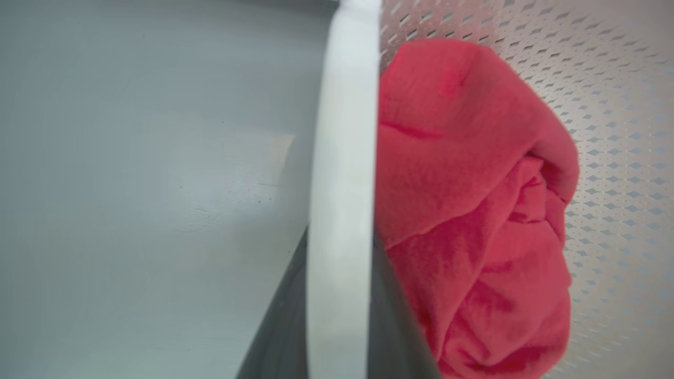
From where the camera stands, is the surface at (x=597, y=17) or the surface at (x=598, y=202) closer? Tell me briefly.

The surface at (x=597, y=17) is closer.

quick q: the surface at (x=209, y=20) farther from cam than the surface at (x=604, y=217)? Yes or no?

no

Next: depth of the surface at (x=584, y=243) minus depth of the surface at (x=219, y=75). Tell me briefly.

Close to 5.7 cm.

